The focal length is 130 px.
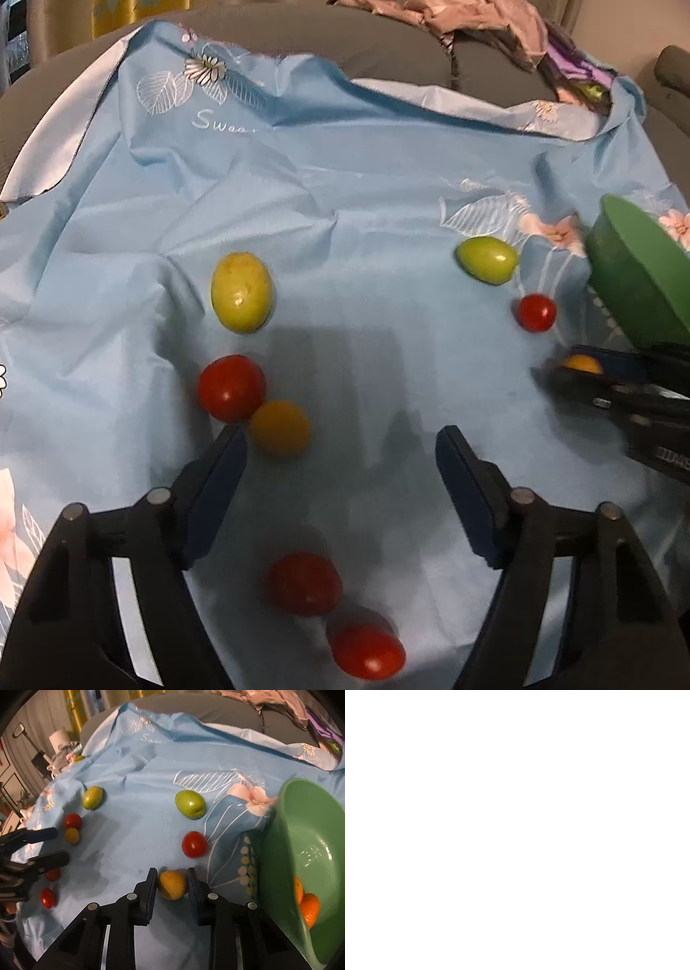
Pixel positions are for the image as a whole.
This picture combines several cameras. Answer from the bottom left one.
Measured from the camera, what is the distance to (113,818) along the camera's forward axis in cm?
18.8

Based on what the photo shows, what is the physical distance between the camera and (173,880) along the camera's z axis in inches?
4.25

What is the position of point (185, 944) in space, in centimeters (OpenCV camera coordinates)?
(1.2, 9.6, 9.1)

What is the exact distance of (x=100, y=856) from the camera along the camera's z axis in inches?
6.16

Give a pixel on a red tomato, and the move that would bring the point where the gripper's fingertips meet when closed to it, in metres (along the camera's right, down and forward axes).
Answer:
(194, 844), offset (0.021, -0.030, -0.002)

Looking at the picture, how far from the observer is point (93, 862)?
0.15 meters

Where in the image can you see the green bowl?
[287,840]

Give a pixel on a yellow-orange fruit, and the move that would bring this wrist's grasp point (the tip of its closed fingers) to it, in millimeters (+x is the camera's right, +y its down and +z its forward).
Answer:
(172,887), offset (-1, 5, -24)

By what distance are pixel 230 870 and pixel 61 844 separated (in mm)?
253

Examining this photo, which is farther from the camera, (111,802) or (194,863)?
(111,802)

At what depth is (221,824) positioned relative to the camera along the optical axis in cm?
14.1

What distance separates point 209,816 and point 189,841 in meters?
0.05

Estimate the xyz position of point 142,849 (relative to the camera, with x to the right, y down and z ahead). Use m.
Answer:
(-0.035, 0.014, 0.155)

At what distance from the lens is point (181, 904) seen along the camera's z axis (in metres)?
0.12

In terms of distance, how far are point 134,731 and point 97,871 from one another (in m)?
0.46

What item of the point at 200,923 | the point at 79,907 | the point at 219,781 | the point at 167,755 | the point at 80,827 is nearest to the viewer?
the point at 200,923

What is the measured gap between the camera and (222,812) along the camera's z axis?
5.57 inches

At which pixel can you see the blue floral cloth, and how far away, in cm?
(134, 780), 19.4 cm

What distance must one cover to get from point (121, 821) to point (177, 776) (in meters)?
0.10

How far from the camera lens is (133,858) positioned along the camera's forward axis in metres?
0.15

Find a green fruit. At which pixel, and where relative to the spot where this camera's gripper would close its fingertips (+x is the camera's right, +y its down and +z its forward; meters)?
(190, 804), offset (0.020, -0.076, 0.024)
